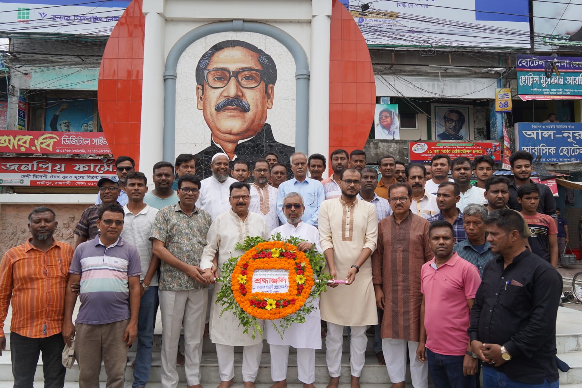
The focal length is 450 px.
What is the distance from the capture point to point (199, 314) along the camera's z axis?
4312 millimetres

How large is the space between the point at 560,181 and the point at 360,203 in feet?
42.1

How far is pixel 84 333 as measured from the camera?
3.66 m

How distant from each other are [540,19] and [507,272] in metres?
17.1

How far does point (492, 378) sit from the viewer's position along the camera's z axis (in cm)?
309

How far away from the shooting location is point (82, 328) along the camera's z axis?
367cm

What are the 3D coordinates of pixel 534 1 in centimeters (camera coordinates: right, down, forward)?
(903, -715, 1652)

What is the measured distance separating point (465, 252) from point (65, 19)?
16665 millimetres

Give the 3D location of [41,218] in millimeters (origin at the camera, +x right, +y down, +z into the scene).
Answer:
(-2088, 206, 3729)

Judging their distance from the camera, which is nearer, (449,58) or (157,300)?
(157,300)

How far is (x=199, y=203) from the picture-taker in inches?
208

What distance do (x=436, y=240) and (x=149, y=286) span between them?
2673 mm

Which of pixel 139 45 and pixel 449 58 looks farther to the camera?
pixel 449 58

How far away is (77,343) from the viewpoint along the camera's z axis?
370cm

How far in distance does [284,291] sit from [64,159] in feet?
43.9

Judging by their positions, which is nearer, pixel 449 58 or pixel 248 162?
pixel 248 162

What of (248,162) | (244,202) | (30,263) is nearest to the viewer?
(30,263)

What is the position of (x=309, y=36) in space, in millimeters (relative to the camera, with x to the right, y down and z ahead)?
(330, -2767, 7809)

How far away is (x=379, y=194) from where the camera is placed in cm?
548

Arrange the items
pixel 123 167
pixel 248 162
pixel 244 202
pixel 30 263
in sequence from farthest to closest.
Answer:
1. pixel 248 162
2. pixel 123 167
3. pixel 244 202
4. pixel 30 263

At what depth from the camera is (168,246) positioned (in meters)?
4.25

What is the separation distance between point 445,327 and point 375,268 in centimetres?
97

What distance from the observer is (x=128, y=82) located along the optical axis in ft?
25.4
